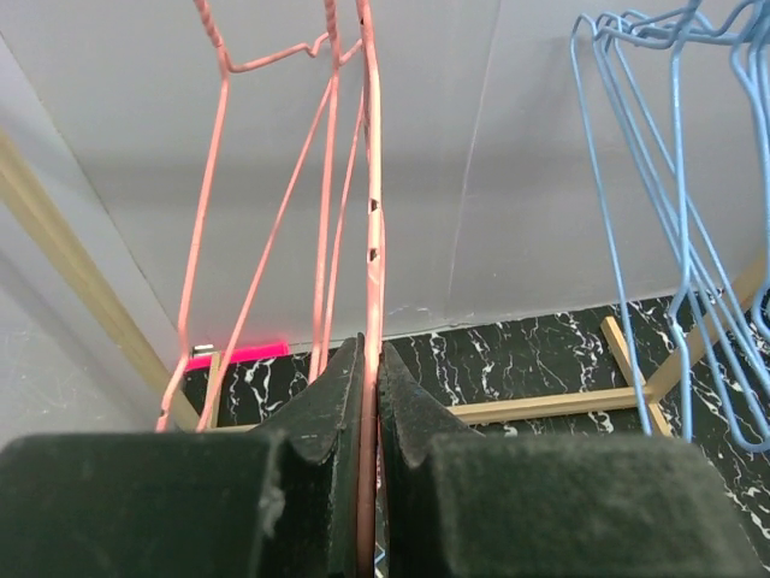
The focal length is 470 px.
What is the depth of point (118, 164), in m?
0.478
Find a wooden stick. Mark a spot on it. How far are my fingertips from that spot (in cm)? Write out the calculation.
Where the fingertips would meet: at (370, 352), depth ≈ 14.9 cm
Wooden stick: at (22, 192), depth ≈ 29.2 cm
Ahead = object depth - fingertip depth = 29.2 - 14.9 = 14.3 cm
Right of the fingertips ≈ -22.0 cm
Down from the fingertips ≈ -8.2 cm
Straight-line distance = √(ahead² + right² + down²) = √(14.3² + (-22.0)² + (-8.2)²) = 27.5 cm
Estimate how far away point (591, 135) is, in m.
0.527
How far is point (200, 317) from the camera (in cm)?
67.0
